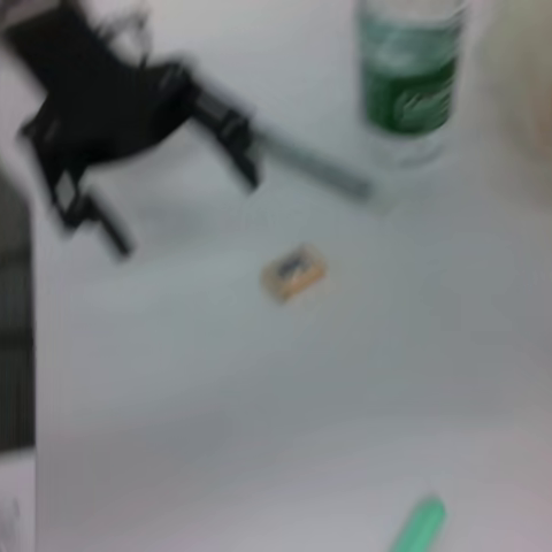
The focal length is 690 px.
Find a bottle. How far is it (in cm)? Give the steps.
Pixel: (409, 37)
Opposite edges: (361, 82), (454, 82)
Apparent size = 454 - 361 = 93 px
True size ≈ 5.3 cm
Depth = focal length * true size / apparent size = 690 * 5.3 / 93 = 39.3 cm
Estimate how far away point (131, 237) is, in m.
0.438
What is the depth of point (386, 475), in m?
0.351
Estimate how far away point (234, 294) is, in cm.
41.1
